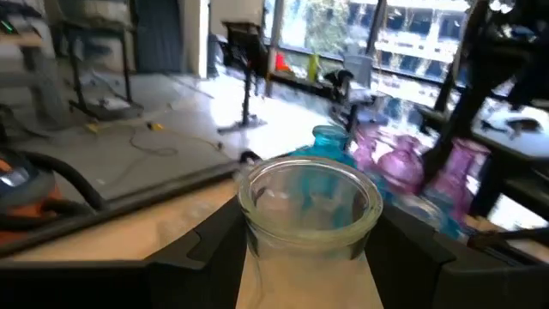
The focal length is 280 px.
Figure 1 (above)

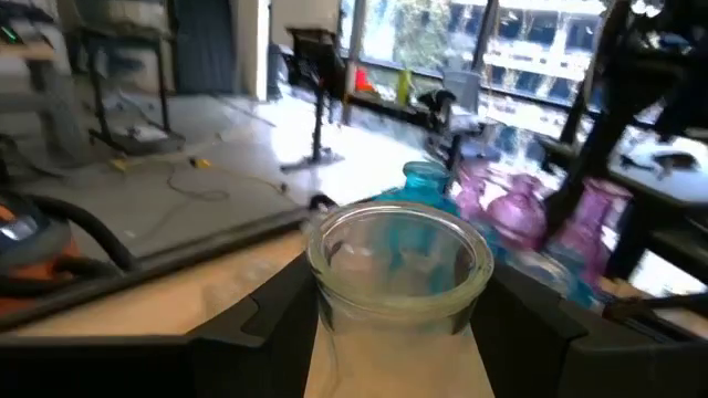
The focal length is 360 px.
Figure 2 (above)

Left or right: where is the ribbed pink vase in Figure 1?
right
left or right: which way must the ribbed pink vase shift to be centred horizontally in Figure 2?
left
